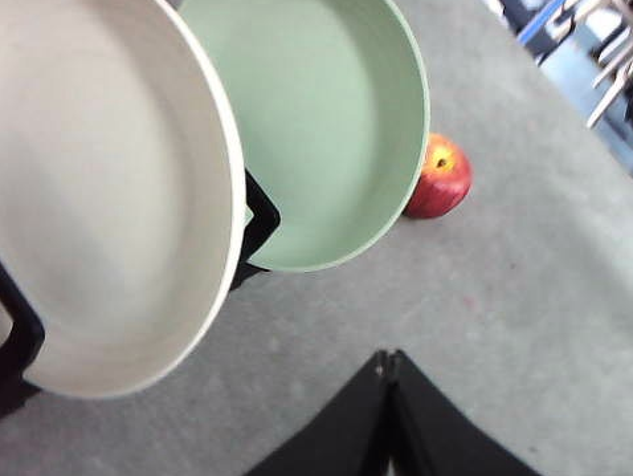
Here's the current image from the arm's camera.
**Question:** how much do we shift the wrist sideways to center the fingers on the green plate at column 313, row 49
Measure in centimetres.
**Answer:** Looks like 4.9cm left.

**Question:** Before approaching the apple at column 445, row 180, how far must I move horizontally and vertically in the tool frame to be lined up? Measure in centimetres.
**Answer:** You'd move 4.9cm right and 5.7cm down.

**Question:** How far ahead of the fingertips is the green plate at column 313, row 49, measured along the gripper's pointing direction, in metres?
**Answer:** It's 0.298m.

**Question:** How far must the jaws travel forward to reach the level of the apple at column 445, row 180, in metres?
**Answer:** 0.406m or so.

